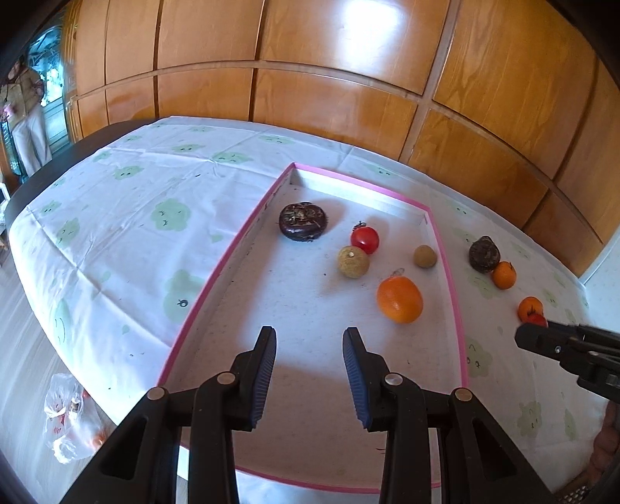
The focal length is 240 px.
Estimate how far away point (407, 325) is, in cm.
18.8
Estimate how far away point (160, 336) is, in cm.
14.4
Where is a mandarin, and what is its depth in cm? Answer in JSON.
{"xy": [400, 299], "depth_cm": 16.8}
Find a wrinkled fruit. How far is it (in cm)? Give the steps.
Pixel: (303, 221)
Opposite edges: (278, 221), (327, 221)
Apparent size = 327 − 278 = 49 px
Real size ≈ 4.5 cm
Distance = focal length × real size / apparent size = 240 × 4.5 / 49 = 22.0 cm
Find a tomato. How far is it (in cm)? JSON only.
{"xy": [364, 239], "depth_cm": 21.8}
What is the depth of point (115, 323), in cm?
14.0
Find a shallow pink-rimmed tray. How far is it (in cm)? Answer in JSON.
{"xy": [449, 288], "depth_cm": 19.1}
